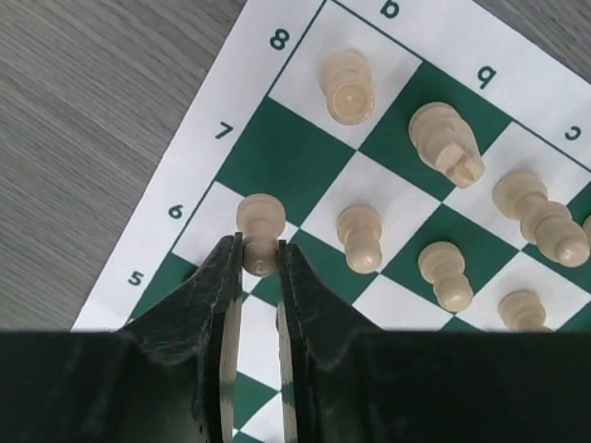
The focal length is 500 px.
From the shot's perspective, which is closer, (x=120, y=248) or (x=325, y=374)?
(x=325, y=374)

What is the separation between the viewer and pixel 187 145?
0.172 metres

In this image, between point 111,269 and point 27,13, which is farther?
point 111,269

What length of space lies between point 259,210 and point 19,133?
95 millimetres

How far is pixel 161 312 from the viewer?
8.9 centimetres

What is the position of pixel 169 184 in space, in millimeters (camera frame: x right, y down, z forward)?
(-46, -14, 180)

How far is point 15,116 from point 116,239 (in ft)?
0.192

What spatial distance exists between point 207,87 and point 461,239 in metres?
0.107

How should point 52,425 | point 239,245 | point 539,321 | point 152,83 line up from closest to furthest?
point 52,425, point 239,245, point 152,83, point 539,321

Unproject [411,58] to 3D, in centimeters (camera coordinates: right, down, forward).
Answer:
(3.7, -5.2, 15.6)

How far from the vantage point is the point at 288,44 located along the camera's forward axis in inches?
6.10

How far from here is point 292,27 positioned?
0.500 ft

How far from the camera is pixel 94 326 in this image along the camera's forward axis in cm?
21.4

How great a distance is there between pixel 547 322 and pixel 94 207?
0.184 m

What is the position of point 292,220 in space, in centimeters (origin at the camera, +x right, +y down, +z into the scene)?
(-0.1, -0.1, 18.5)

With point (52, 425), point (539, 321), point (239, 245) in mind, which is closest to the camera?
point (52, 425)

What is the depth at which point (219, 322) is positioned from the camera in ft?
0.282

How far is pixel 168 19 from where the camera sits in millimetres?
153

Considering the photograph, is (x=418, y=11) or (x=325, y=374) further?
(x=418, y=11)

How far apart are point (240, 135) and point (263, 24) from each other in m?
0.038

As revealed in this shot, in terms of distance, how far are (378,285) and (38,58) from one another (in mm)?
149

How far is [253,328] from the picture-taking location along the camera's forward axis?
210 mm

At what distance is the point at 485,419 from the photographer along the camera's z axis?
1.28 inches
